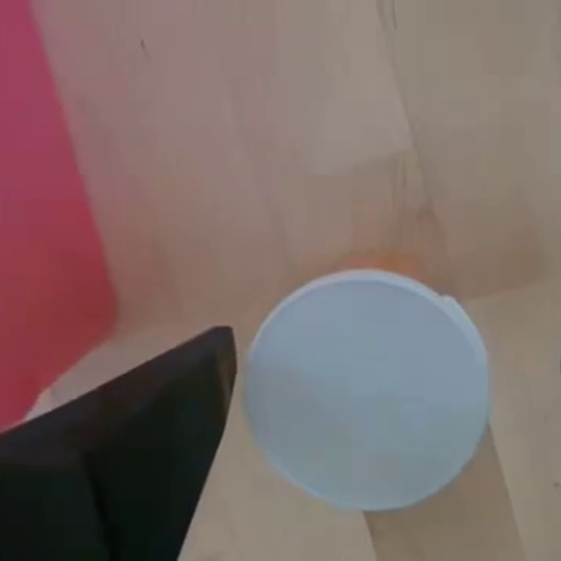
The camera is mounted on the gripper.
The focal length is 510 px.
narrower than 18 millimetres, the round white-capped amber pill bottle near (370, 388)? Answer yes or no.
No.

